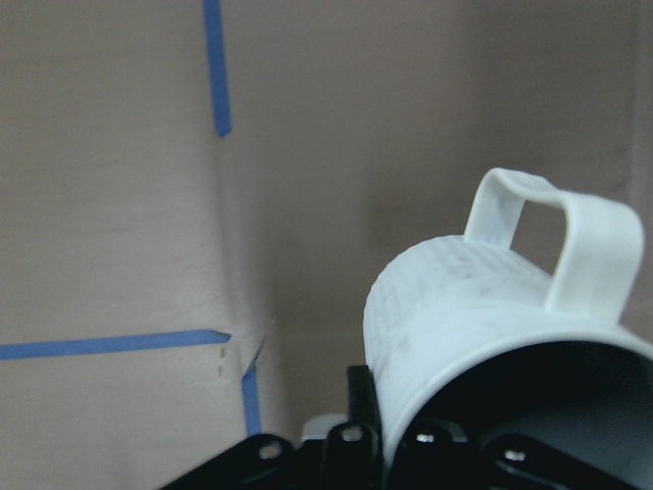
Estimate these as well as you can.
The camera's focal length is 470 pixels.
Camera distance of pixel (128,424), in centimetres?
approx. 28.4cm
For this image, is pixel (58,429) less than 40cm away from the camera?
yes
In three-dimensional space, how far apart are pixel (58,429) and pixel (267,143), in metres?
approx. 0.213m
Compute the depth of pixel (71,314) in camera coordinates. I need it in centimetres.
approx. 27.3cm
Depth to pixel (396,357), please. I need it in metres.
approx. 0.127m
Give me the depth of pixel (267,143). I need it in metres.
approx. 0.260m
